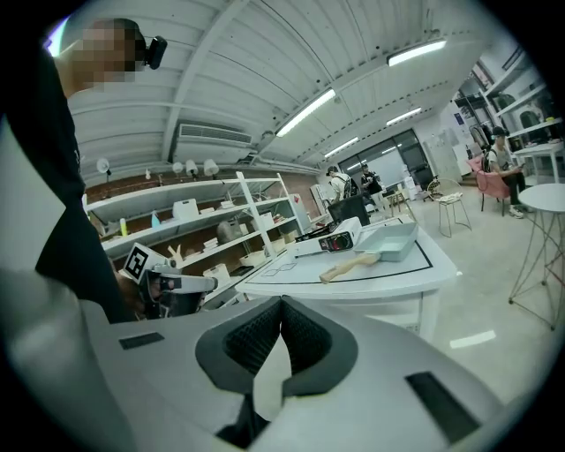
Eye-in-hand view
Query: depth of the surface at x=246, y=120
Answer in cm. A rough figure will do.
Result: 174
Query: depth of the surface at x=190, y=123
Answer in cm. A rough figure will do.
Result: 143
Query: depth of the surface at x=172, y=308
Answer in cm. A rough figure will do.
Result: 19
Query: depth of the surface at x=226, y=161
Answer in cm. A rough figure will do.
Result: 233
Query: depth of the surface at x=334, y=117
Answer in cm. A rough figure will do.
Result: 255
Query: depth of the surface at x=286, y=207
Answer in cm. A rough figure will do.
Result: 280
